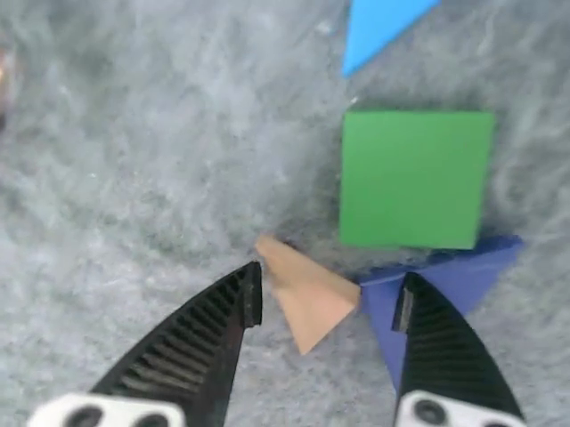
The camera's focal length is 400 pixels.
Prompt: In terms of depth, which comes first from the camera: the light blue triangle @ <379, 26> or the dark blue triangle @ <449, 281>?
[a] the dark blue triangle
[b] the light blue triangle
Response: [b]

Prompt: How distant is the tan triangle @ <305, 294> from the light blue triangle @ <379, 26>?
[a] 3.9 cm
[b] 7.7 cm
Response: [b]

Prompt: What depth does the camera see the green square @ <415, 175> at?
[a] 1.1 cm
[b] 2.3 cm
[c] 4.6 cm
[d] 9.6 cm
Response: [d]

Prompt: What's the depth to the tan triangle @ <305, 294>?
[a] 24.2 cm
[b] 12.4 cm
Response: [b]

Prompt: Give me the direct distance from the dark blue triangle @ <449, 281> to the green square @ <415, 175>.
[a] 7.1 cm
[b] 3.8 cm
[c] 13.2 cm
Response: [b]

